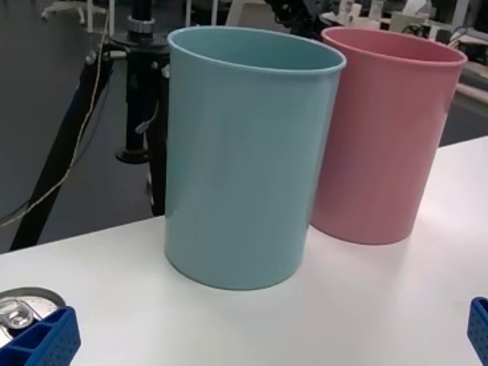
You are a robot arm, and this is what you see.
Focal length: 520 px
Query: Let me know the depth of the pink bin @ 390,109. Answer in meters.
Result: Maybe 0.54 m.
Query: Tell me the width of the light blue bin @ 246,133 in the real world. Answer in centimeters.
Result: 14 cm or so.
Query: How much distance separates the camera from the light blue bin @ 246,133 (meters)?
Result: About 0.43 m from the camera.
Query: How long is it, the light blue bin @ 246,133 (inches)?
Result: It measures roughly 10 in.
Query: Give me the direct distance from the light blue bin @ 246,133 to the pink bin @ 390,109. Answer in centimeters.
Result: Close to 18 cm.
